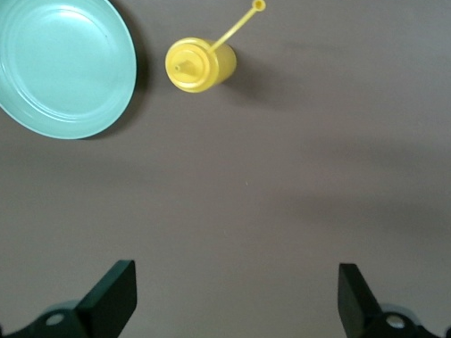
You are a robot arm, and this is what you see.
Find the gripper displacement, left-right and up-down in the camera view, that aligns it with the yellow plastic squeeze bottle. (Unit: mm)
41mm to the left, 113mm up
Up or down from the gripper's aim in the wrist cam: how far to the mint-green plate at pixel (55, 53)? (Unit: mm)
144mm up
is the gripper right of the mint-green plate
yep
If the end effector travels 70mm straight along where it's pointed, does it stop short of the yellow plastic squeeze bottle?
yep
Along the gripper's pointing direction, would the mint-green plate lie beyond a 200mm advance?
yep
